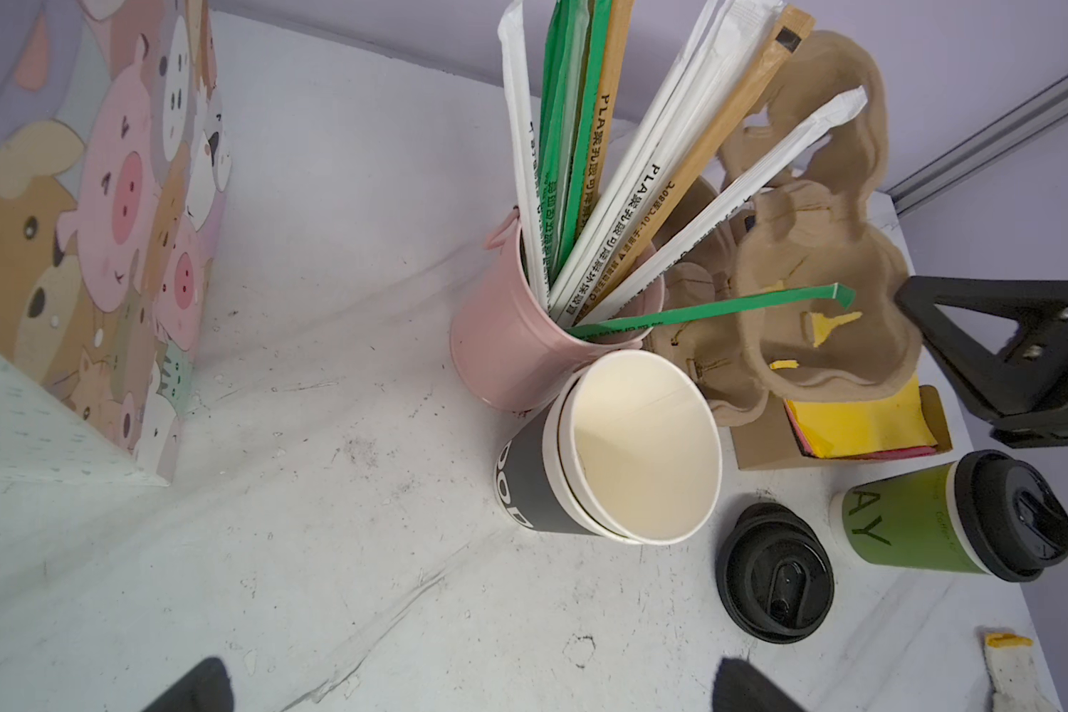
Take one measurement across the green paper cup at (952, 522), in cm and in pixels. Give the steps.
Physical size ~ 8.0 cm
Edges: (946, 571), (960, 460)
Size in pixels = sqrt((960 - 946)**2 + (571 - 460)**2) = 112 px
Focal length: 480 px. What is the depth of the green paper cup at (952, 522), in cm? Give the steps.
Distance = focal length * physical size / size in pixels = 480 * 8.0 / 112 = 34.3 cm
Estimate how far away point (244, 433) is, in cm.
28.4
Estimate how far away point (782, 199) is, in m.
0.278
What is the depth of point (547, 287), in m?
0.297
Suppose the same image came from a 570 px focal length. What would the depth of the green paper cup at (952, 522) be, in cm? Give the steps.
Distance = focal length * physical size / size in pixels = 570 * 8.0 / 112 = 40.7 cm
